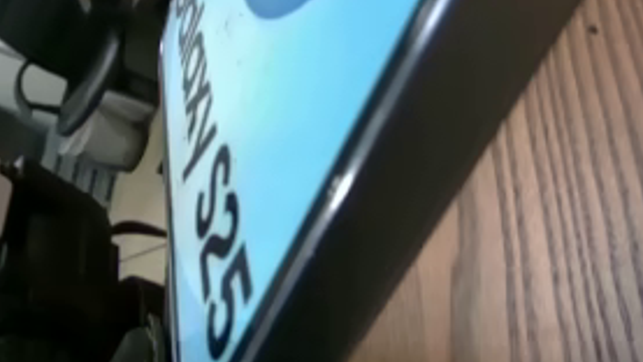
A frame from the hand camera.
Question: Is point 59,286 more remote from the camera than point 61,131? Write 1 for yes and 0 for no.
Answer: 0

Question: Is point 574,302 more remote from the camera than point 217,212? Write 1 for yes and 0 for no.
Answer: 1

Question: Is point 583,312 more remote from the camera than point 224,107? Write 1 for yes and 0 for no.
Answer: 1

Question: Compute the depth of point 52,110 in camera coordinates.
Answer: 2811 mm.

